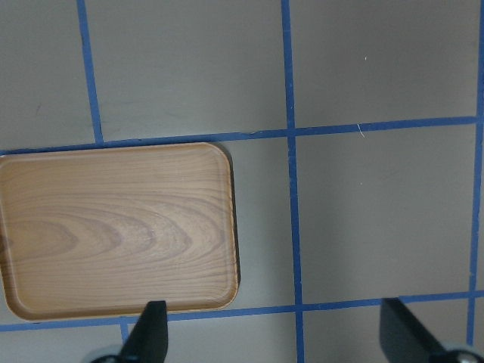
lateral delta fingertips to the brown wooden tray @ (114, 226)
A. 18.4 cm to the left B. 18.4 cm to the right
A
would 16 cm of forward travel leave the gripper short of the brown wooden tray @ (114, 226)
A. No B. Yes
B
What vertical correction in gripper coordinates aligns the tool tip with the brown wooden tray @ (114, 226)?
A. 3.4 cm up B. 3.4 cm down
B
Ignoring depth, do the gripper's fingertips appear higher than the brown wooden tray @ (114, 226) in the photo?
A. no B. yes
A
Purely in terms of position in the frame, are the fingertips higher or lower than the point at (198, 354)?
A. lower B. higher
B
